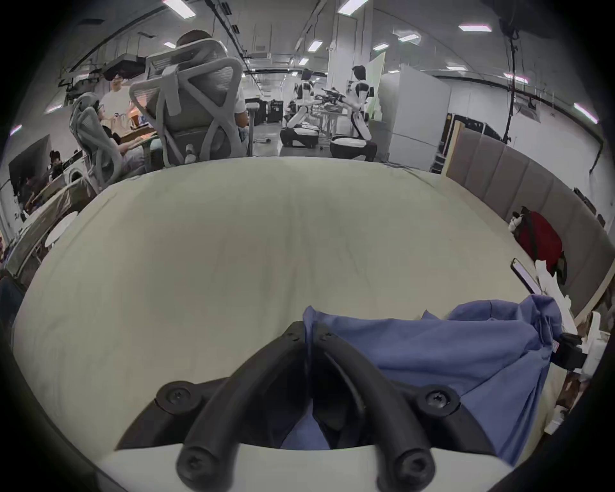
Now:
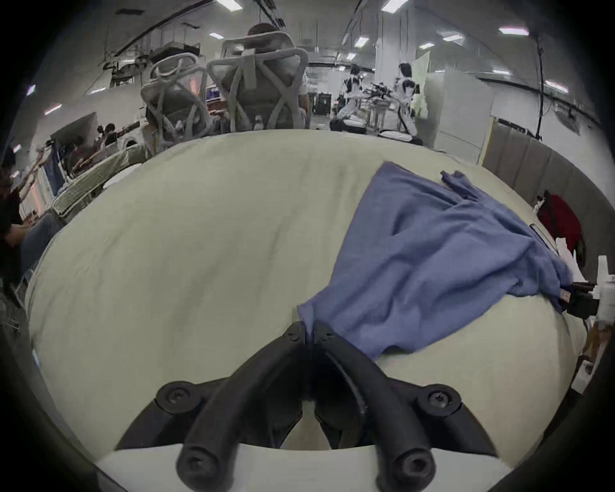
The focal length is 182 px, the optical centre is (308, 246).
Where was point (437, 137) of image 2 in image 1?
[392, 140]
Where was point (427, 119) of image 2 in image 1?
[381, 122]
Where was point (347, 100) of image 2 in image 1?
[298, 107]
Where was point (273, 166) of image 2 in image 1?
[175, 264]
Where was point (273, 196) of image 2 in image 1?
[169, 355]
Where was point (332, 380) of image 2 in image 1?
on the gripper
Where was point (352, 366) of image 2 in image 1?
on the gripper
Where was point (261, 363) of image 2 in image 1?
on the gripper
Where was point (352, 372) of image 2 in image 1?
on the gripper
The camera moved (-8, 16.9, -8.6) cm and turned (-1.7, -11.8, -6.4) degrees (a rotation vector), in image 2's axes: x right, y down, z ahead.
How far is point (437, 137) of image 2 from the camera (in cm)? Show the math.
Same point in image 1: (392, 140)
Lens distortion: too large to triangulate
Estimated depth ~ 205.9 cm
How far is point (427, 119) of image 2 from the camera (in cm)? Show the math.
Same point in image 1: (381, 122)
Lens distortion: too large to triangulate
Estimated depth ~ 221.5 cm
